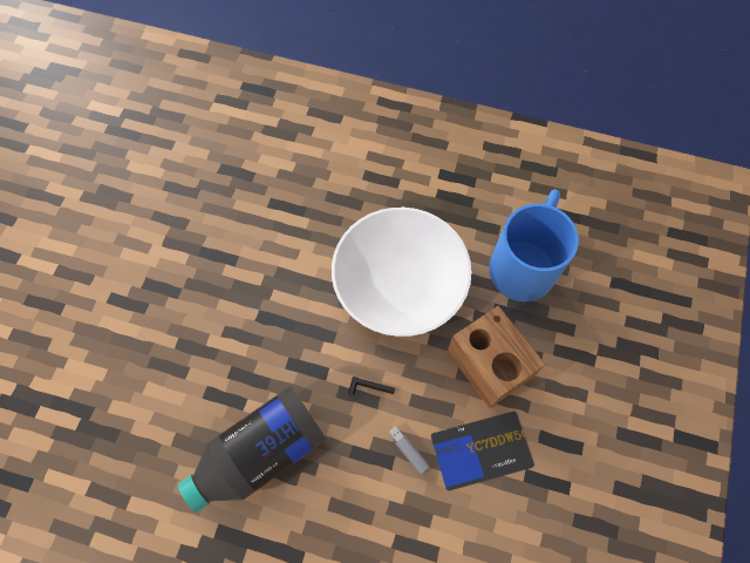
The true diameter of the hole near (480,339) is 2.0 cm.
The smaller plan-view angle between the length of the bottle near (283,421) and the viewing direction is 54°.
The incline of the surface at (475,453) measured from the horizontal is 0°.
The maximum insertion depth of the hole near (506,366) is 2.7 cm.
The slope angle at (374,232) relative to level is 46°.
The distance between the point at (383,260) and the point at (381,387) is 13.4 cm.
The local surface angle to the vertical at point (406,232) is 50°.
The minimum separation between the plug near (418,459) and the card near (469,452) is 1.0 cm.
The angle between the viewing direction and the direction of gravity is 22°.
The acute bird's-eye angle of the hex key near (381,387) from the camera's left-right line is 15°.
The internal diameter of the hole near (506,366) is 2.7 cm.
